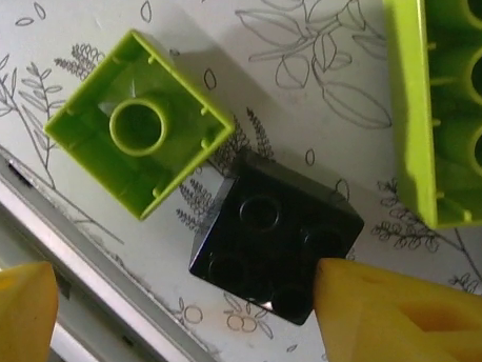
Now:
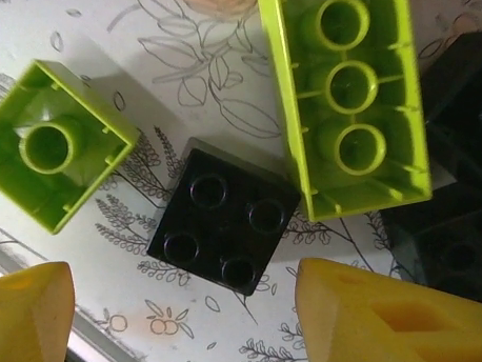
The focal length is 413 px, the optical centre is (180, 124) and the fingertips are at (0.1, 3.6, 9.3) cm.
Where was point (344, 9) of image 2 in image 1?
out of view
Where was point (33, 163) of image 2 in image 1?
[120, 142]
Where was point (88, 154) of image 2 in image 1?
[176, 136]
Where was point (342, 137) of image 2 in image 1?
[480, 133]
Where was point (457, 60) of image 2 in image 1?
out of view
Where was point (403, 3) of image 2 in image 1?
out of view
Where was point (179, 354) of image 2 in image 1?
[256, 353]
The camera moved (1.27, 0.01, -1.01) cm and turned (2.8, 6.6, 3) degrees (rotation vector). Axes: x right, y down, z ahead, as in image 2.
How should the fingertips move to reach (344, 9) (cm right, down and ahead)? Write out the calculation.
Same point in image 1: out of view, so can't triangulate
Estimated depth ≈ 10.1 cm
Right of the camera = (x - centre x) × depth / focal length = (344 - 180) × 10.1 / 413 = 4.0 cm
Down from the camera = (y - centre y) × depth / focal length = (9 - 124) × 10.1 / 413 = -2.8 cm
From the fingertips = (right, down, depth) - fingertips = (4.0, -2.8, 10.1) - (0.1, 3.6, 9.3) = (3.9, -6.4, 0.8) cm
If I closed now, would that point be between the fingertips? no
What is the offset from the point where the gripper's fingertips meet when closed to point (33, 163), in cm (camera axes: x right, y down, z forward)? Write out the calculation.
Same point in image 1: (120, 142)
Lens distortion: small
With the camera's turn undone = (120, 142) rotated by (-2.8, -6.6, -3) degrees = (72, 167)
Disparity in x = 72 - 33 = 39 px
Pixels from centre = 72 - 180 = -108 px
Depth = (focal length × move right - pixels from centre × move ahead) / disparity = (413 × 1.27 - (-108) × (-1.01)) / 39 = (524.51 - 109.08) / 39 = 415.43 / 39 = 10.7 cm
Right of the camera = (x - centre x) × depth / focal length = (33 - 180) × 10.7 / 413 = -3.8 cm
Down from the camera = (y - centre y) × depth / focal length = (163 - 124) × 10.7 / 413 = 1.0 cm
From the fingertips = (right, down, depth) - fingertips = (-3.8, 1.0, 10.7) - (0.1, 3.6, 9.3) = (-3.9, -2.6, 1.4) cm
If I closed now, would that point be between the fingertips? no
